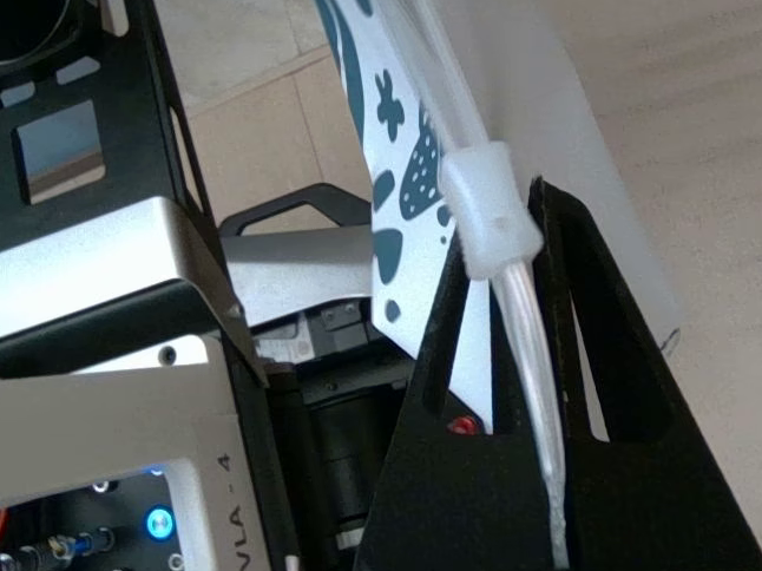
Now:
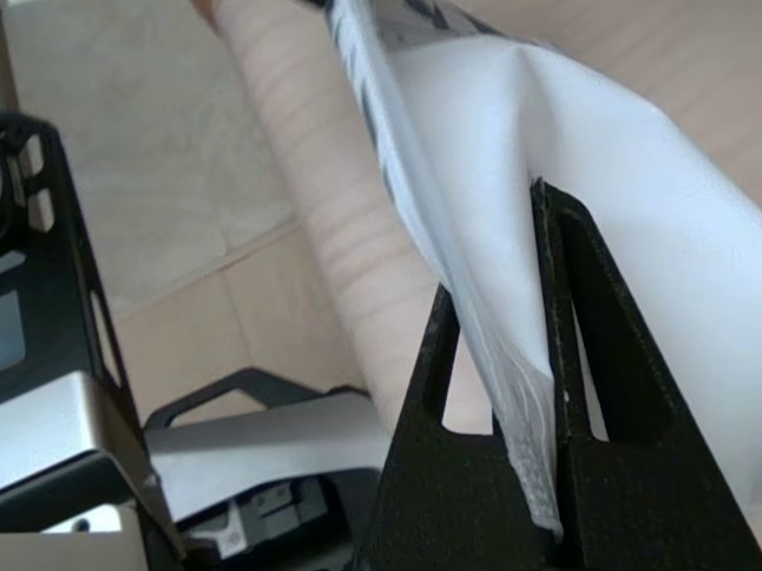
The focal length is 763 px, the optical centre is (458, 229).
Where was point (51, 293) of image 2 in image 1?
[128, 107]
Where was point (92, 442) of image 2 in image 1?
[176, 271]
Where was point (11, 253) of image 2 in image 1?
[84, 58]
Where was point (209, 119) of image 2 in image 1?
out of view
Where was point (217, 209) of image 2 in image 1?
[288, 7]
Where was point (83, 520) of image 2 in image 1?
[168, 348]
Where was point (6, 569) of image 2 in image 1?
[100, 408]
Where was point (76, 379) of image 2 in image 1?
[158, 203]
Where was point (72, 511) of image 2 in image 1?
[158, 337]
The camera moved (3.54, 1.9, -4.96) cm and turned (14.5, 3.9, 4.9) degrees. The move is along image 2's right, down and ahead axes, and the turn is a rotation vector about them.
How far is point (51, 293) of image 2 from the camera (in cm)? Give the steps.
Same point in image 1: (128, 107)
Lens distortion: small
Without the rotation = (128, 107) rotated by (-14.5, -3.9, -4.9) degrees = (64, 332)
Disparity in y = 332 - 293 = 39 px
Pixels from centre = 332 - 229 = 103 px
Depth = (focal length * move down - pixels from centre * move ahead) / disparity = (763 * 1.9 - 103 * (-4.96)) / 39 = (1449.7 - (-510.88)) / 39 = 1960.58 / 39 = 50.3 cm
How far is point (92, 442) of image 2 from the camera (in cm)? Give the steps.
Same point in image 1: (176, 271)
Lens distortion: small
Without the rotation = (176, 271) rotated by (-14.5, -3.9, -4.9) degrees = (112, 505)
Disparity in y = 505 - 442 = 63 px
Pixels from centre = 505 - 229 = 276 px
Depth = (focal length * move down - pixels from centre * move ahead) / disparity = (763 * 1.9 - 276 * (-4.96)) / 63 = (1449.7 - (-1368.96)) / 63 = 2818.66 / 63 = 44.7 cm
